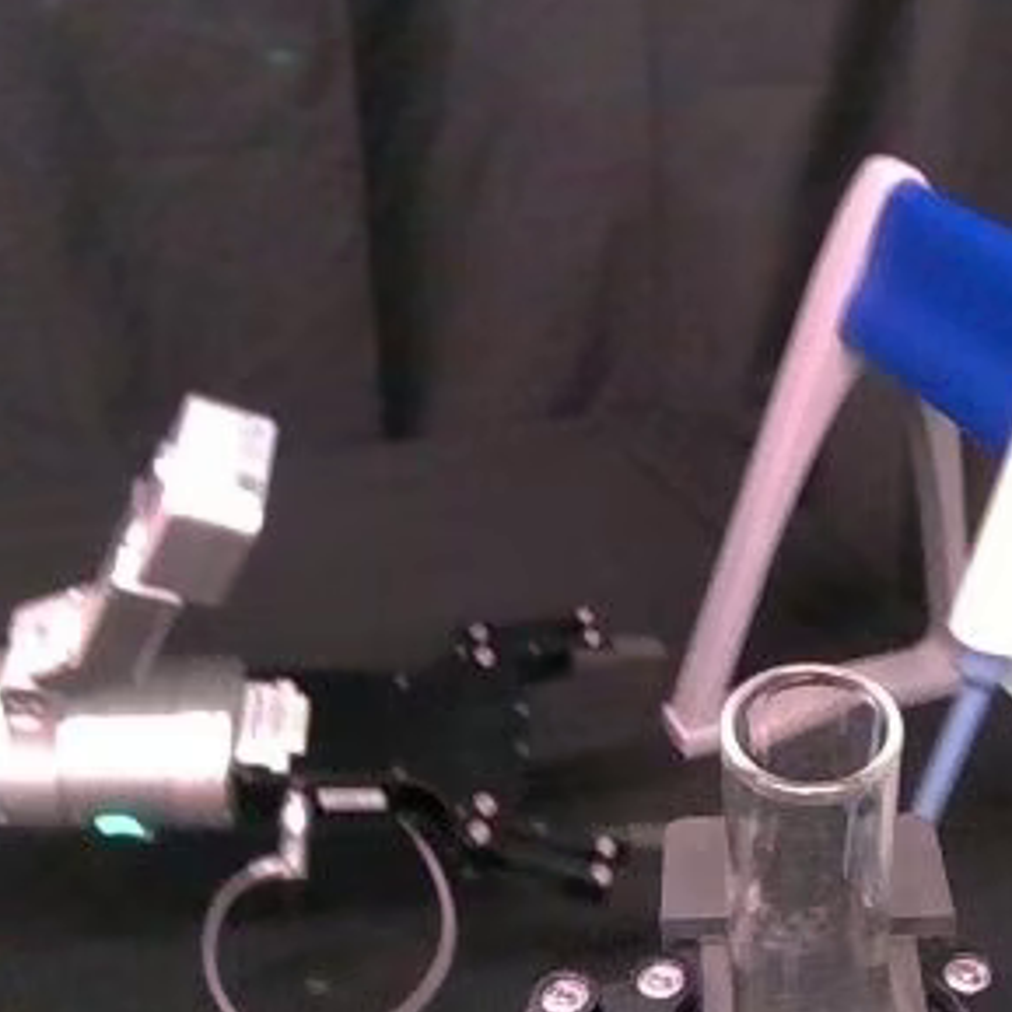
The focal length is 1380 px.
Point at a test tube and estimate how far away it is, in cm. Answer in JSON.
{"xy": [810, 730], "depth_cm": 14.2}
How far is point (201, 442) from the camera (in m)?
0.361
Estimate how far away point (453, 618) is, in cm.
73.1
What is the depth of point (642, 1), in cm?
83.2
